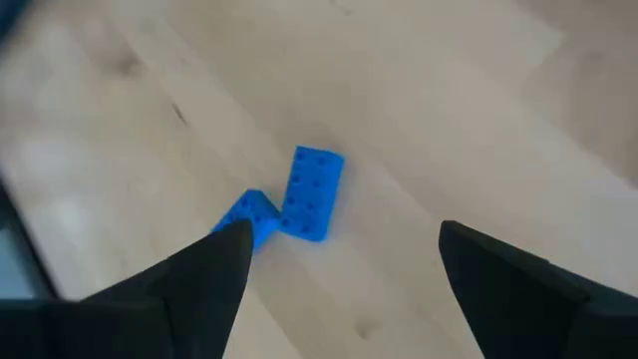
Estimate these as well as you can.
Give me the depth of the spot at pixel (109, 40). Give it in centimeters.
35.1 cm
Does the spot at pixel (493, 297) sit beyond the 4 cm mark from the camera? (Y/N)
Y
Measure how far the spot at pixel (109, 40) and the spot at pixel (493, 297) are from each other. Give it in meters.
0.427 m
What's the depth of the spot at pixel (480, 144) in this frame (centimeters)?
20.4 cm
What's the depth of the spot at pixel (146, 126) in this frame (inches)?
12.6 in
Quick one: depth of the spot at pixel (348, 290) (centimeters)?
22.8 cm
